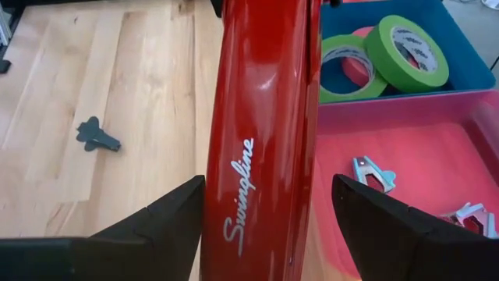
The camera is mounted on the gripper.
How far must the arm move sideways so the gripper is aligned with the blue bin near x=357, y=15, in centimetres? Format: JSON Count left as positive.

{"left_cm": -16.2}

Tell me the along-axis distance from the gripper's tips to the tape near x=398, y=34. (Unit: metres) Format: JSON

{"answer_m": 0.287}

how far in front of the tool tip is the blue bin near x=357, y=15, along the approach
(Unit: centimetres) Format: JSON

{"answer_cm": 34.6}

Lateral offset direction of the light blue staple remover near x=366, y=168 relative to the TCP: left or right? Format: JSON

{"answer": "right"}

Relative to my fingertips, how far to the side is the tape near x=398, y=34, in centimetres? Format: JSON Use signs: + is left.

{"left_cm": -20.0}

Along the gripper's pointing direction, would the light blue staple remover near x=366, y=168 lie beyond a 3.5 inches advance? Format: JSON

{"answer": true}

